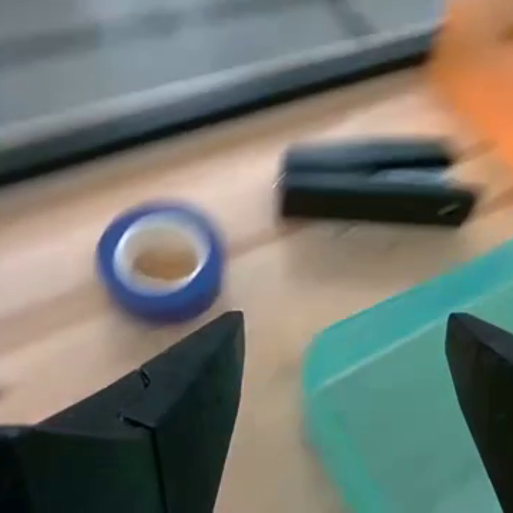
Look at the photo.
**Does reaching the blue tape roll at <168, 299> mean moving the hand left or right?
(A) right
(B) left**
B

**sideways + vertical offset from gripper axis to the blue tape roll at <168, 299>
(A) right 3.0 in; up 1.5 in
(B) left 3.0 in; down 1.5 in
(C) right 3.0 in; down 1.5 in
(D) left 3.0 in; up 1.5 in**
B

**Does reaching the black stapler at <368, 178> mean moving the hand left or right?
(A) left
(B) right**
B

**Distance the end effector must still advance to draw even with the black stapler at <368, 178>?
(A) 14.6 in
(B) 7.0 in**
B

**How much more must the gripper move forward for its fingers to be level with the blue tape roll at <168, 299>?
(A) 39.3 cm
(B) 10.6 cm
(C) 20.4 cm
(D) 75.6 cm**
B

